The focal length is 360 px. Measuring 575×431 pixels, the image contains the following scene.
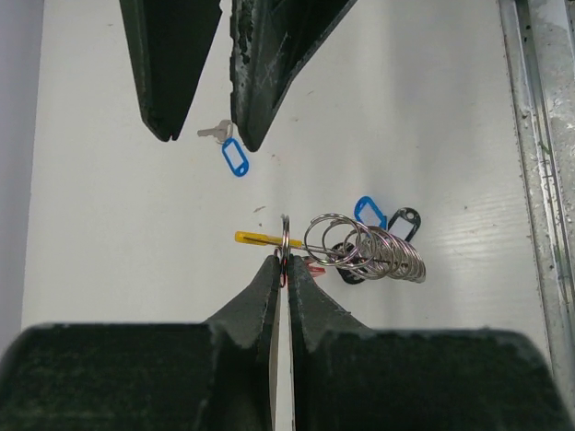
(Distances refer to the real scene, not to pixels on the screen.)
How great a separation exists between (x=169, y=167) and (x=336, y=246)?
242 millimetres

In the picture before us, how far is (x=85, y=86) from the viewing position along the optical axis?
22.12 inches

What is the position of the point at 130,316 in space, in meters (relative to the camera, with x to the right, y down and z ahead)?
(-0.197, 0.127, 0.449)

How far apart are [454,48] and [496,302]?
20.7 centimetres

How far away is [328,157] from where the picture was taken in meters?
0.343

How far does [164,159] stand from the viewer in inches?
17.84

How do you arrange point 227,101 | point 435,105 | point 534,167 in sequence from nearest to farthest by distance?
point 534,167
point 435,105
point 227,101

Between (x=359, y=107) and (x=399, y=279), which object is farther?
(x=359, y=107)

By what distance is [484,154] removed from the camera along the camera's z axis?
10.98 inches

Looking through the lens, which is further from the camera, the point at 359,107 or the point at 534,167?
the point at 359,107

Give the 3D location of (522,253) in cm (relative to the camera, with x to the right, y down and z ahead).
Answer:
(17.0, 2.8, 25.9)

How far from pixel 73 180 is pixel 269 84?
0.549 metres

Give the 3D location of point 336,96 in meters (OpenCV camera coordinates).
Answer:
(0.047, -0.114, 0.347)

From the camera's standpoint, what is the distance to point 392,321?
297 millimetres

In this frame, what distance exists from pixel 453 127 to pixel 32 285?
0.634 m

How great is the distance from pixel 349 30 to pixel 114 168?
0.355 m

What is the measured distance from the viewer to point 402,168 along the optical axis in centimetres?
30.8

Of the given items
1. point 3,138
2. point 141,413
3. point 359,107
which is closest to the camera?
point 141,413

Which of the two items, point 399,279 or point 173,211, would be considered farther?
point 173,211

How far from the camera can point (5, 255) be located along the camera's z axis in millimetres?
583

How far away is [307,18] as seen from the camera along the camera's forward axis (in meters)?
0.117

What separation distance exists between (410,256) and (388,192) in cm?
6.1

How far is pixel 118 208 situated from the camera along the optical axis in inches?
19.10
